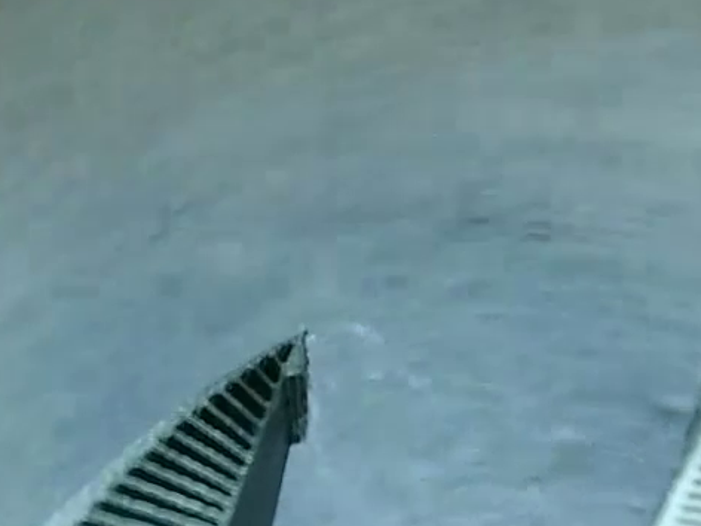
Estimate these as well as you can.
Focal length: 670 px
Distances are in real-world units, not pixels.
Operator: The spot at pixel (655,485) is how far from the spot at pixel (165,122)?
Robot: Approximately 24.9cm.
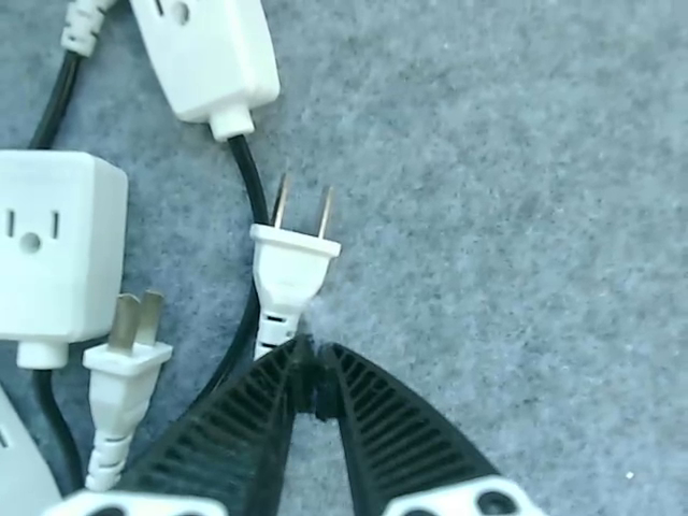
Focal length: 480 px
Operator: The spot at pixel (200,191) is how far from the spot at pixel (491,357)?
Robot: Approximately 9.7cm.
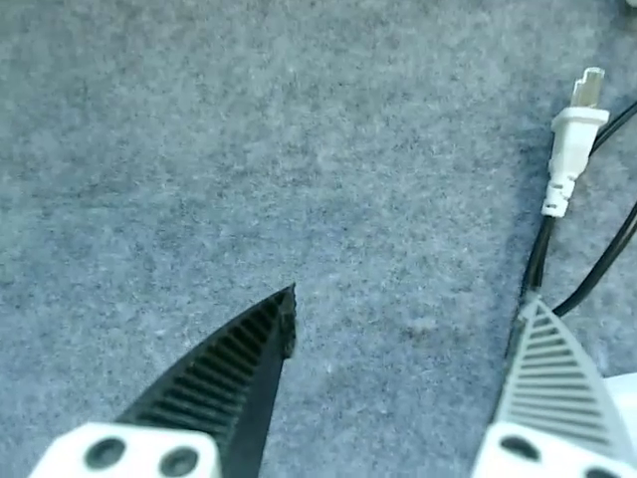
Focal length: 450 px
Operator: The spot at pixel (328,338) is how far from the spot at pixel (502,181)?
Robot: Approximately 9.3cm.
